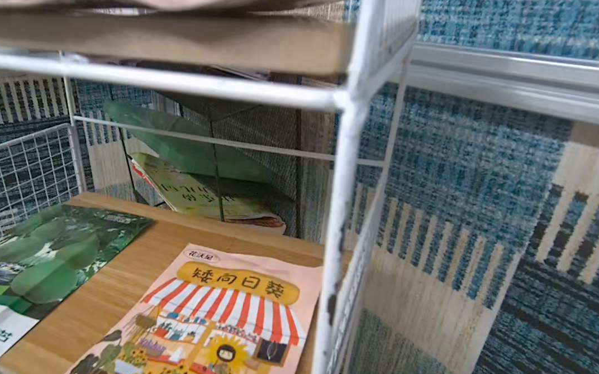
Prompt: Determine whether the spot at pixel column 493, row 79 or the spot at pixel column 437, row 286 is closer to the camera. Use a full sentence.
Response: Of the spot at pixel column 493, row 79 and the spot at pixel column 437, row 286, the one in front from the camera's view is the spot at pixel column 493, row 79.

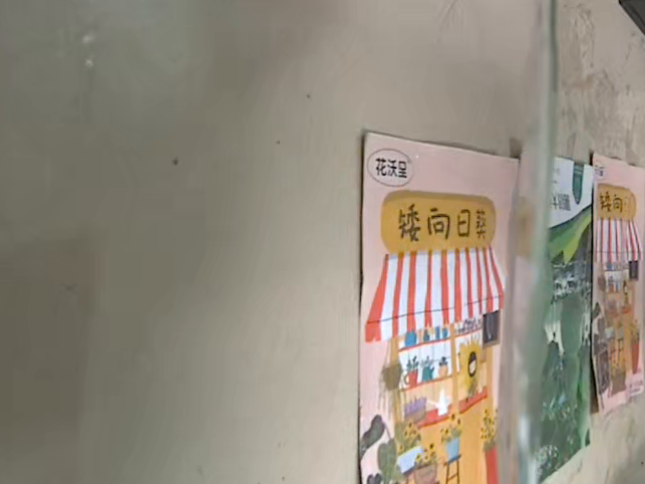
Prompt: Determine whether the spot at pixel column 206, row 416 or the spot at pixel column 474, row 193 is closer to the camera. Use a full sentence.
Response: Of the spot at pixel column 206, row 416 and the spot at pixel column 474, row 193, the one in front from the camera's view is the spot at pixel column 206, row 416.

